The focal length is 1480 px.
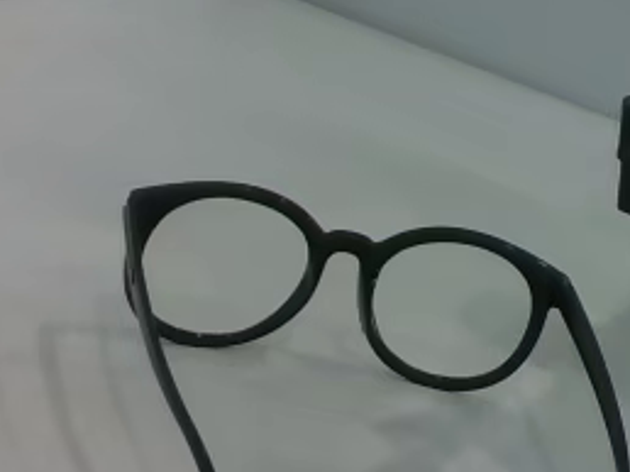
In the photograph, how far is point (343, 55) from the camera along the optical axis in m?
0.87

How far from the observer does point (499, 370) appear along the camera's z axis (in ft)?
1.61

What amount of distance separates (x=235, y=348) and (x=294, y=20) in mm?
461

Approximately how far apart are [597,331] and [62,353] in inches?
8.84

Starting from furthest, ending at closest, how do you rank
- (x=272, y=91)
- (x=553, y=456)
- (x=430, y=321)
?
(x=272, y=91), (x=430, y=321), (x=553, y=456)

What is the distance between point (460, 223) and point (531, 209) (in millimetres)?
60

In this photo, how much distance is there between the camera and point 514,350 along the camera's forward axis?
538 millimetres

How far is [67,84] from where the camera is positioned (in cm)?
68.4

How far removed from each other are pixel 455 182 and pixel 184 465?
1.072ft

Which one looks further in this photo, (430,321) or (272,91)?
(272,91)

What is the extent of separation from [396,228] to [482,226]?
50mm

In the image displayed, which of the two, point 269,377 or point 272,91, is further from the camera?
point 272,91

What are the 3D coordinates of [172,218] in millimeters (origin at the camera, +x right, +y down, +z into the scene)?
(-54, -6, 572)

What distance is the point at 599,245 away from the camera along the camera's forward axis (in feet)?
2.20

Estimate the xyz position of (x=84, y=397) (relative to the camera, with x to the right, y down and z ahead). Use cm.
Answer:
(-6.6, 4.6, 42.8)

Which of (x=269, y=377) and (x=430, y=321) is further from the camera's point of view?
(x=430, y=321)

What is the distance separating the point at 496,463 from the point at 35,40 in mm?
375

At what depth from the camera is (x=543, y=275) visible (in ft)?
1.53

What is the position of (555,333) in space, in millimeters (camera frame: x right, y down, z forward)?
(92, 37, 563)

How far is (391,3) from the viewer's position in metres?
0.94

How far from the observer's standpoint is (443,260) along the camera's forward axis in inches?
23.81

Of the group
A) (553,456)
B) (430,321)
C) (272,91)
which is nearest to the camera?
(553,456)

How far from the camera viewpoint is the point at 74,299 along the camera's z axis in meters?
0.49
